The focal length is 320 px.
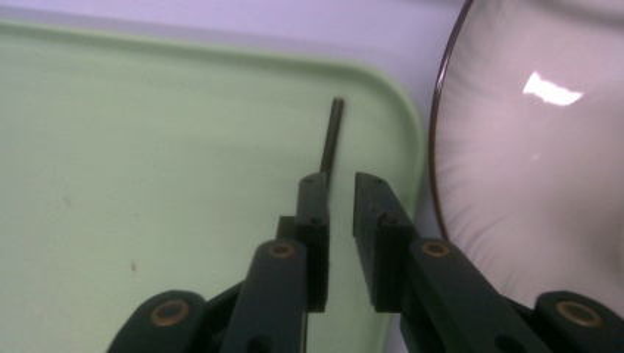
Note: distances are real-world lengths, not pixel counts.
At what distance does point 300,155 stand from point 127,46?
9.7 cm

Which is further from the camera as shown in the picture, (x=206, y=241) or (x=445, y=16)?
(x=206, y=241)

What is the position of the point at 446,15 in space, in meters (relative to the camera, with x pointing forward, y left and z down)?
(0.120, -0.051, -0.061)

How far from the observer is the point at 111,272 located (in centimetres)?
16.9

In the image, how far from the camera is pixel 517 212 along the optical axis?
117 mm

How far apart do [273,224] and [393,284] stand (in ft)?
0.270

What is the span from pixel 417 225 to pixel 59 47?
0.189 m

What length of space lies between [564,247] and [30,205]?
255mm

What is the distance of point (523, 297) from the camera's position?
4.79 inches

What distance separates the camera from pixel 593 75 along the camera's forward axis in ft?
0.357

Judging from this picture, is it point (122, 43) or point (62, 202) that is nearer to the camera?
point (122, 43)

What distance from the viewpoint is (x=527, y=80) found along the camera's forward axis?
0.112m

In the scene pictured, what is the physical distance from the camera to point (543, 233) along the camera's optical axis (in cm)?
11.8

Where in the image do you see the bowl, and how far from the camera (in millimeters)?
(530, 184), 116 millimeters

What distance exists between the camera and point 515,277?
0.396 feet

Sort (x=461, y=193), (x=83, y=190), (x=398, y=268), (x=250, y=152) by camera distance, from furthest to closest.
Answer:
(x=83, y=190)
(x=250, y=152)
(x=461, y=193)
(x=398, y=268)

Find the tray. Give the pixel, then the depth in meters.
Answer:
[146,147], 0.154 meters

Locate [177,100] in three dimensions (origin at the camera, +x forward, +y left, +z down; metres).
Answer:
(0.147, 0.062, -0.035)

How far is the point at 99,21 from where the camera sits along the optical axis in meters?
0.151
